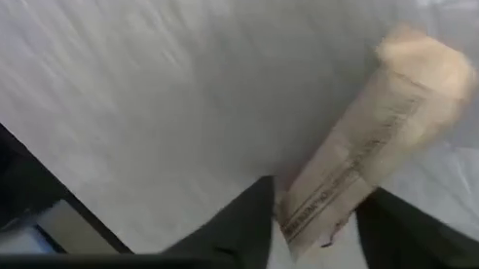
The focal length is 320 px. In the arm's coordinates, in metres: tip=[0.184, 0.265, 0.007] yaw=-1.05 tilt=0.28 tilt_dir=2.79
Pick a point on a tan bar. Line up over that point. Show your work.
Tan bar: pixel (384, 134)
Going straight down, the gripper lands at: (317, 188)
Error right in the image ≈ 0.017 m
Error up in the image ≈ 0.028 m
Image right, in the arm's axes = (cos(yaw), sin(yaw)) = (cos(-1.05), sin(-1.05)) = (0.498, -0.867)
Image up, in the arm's axes = (-sin(yaw), cos(yaw)) = (0.867, 0.498)
Move = error right · image right + error up · image up = 0.017 · (0.498, -0.867) + 0.028 · (0.867, 0.498) = (0.033, -0.001) m
New position = tip + move = (0.184, 0.265) + (0.033, -0.001) = (0.217, 0.264) m
Length of the move = √(0.033² + (-0.001)²) = 0.033 m
Lined up before the move (within 0.02 m)? 0.033 ≥ 0.02, so no
